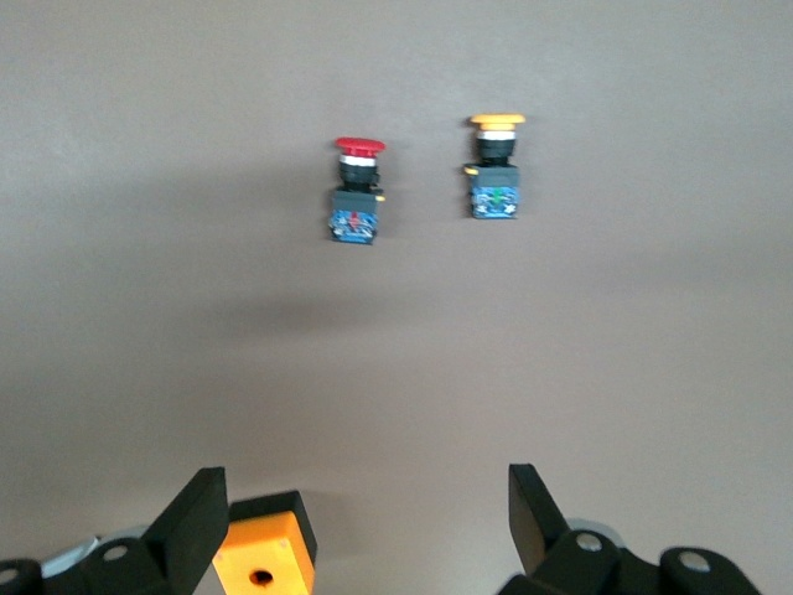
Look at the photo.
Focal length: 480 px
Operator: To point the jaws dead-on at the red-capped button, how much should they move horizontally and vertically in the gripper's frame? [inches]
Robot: Left by 0.7 inches, up by 5.8 inches
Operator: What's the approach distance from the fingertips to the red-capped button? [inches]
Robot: 7.8 inches
